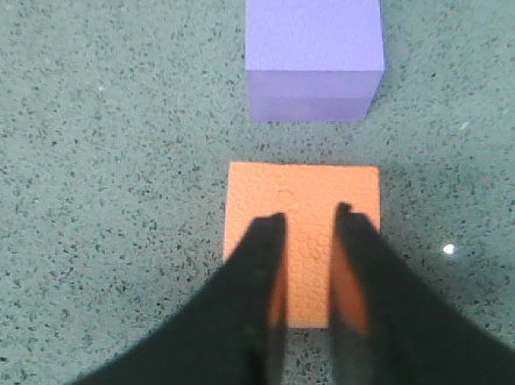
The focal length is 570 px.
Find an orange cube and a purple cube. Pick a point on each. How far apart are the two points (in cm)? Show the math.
Orange cube: at (305, 186), depth ≈ 22.5 cm
Purple cube: at (314, 28), depth ≈ 25.2 cm
Offset in the image plane ≈ 6.7 cm
Depth offset = 25.2 - 22.5 = 2.7 cm
Total distance = sqrt(offset in the image plane^2 + depth offset^2) = sqrt(6.7^2 + 2.7^2) = 7.2 cm
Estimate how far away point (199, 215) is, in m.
0.28
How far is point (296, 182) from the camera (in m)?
0.23
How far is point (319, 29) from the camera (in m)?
0.25
